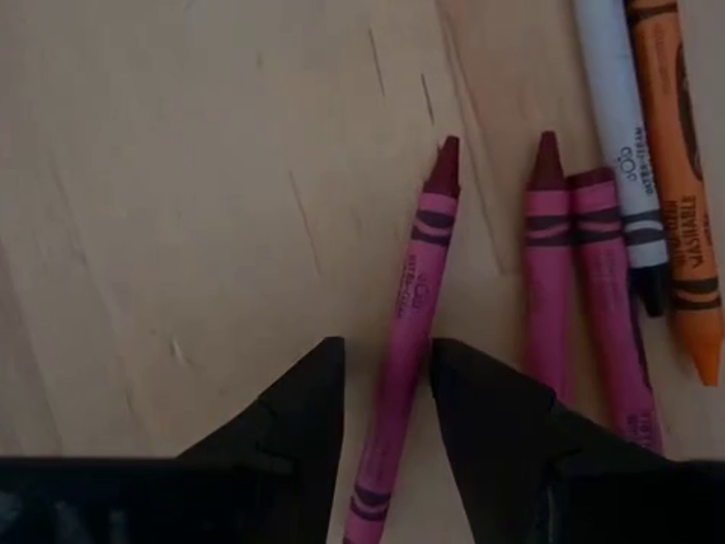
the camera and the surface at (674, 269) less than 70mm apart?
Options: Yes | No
No
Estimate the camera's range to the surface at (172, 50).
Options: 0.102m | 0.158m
0.102m
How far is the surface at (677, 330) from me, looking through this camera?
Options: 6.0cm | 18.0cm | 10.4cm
10.4cm
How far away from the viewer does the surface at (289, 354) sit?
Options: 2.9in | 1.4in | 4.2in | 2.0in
4.2in
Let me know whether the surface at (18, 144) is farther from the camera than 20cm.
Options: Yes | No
No
